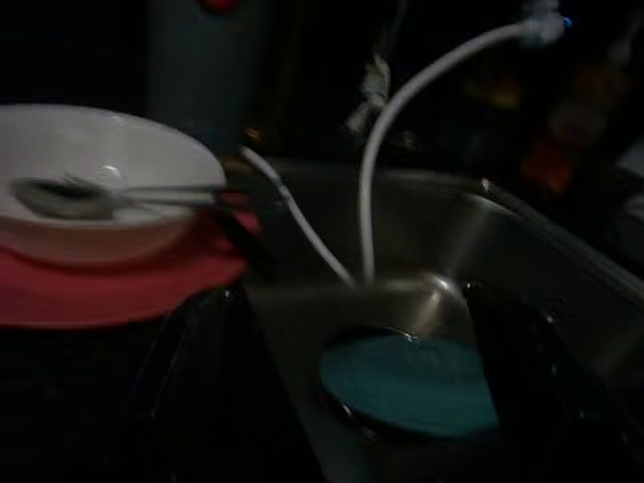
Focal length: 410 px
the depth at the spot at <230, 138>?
about 43.4 centimetres

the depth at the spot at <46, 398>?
about 17.9 centimetres

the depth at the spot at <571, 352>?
about 7.5 centimetres

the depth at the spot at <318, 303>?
about 57.6 centimetres

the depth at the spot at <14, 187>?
about 25.1 centimetres

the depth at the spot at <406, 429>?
about 31.4 centimetres

